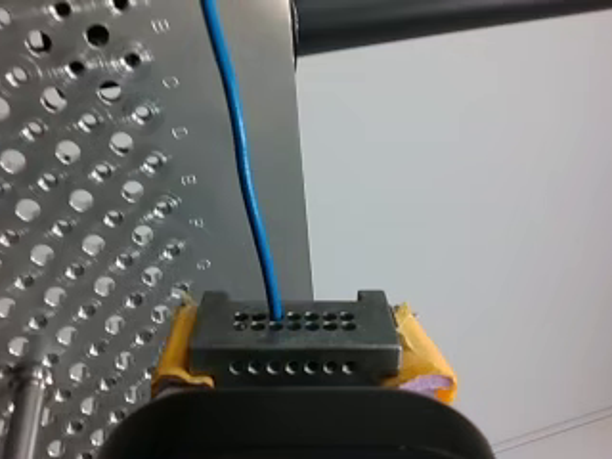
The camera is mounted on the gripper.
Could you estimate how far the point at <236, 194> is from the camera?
24.4 centimetres
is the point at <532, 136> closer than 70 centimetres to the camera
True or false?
false
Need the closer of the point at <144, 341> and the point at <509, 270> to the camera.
the point at <144, 341>
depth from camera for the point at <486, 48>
99.8 centimetres
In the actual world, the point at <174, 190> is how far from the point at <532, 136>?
100.1 centimetres
